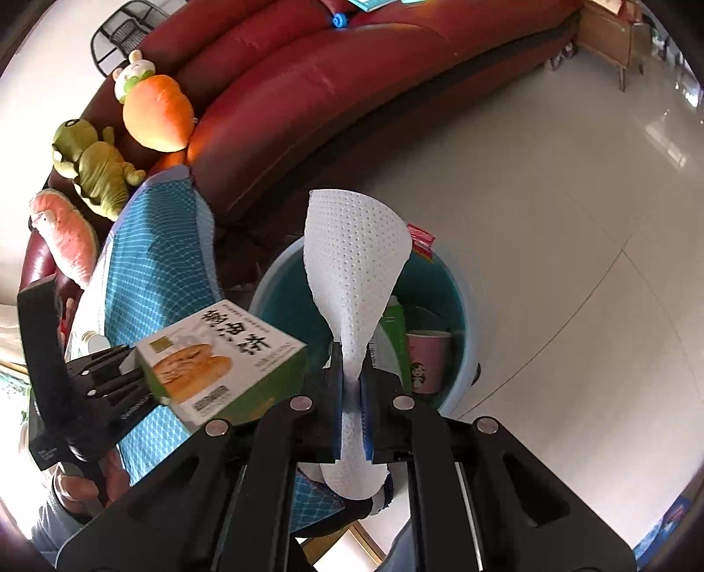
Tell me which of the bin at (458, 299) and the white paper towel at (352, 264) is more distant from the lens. bin
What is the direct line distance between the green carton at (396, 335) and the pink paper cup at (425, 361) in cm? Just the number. 6
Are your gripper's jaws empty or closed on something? They are closed on a crumpled white sheet.
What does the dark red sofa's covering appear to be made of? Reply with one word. Leather
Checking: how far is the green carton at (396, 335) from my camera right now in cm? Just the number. 35
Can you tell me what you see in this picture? My gripper is holding a crumpled white sheet above a round bin with some packaging and a pink cup in it, while another gripper holds a food box near a dark red sofa with plush toys on it.
